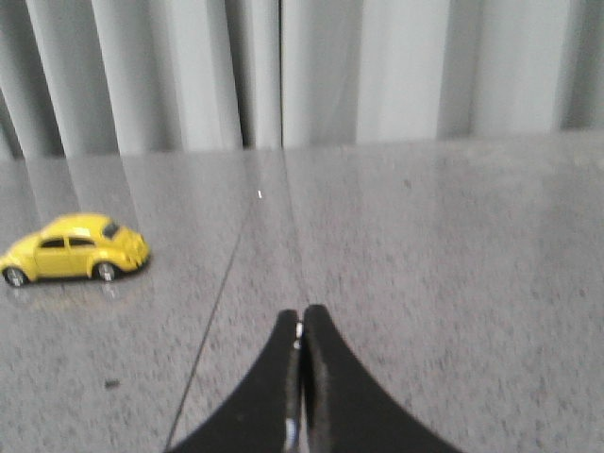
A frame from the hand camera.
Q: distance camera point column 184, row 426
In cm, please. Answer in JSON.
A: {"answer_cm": 21.8}
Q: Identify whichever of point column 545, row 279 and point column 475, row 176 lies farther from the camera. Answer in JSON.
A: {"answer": "point column 475, row 176"}
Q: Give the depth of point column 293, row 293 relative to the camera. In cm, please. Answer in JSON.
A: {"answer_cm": 31.8}
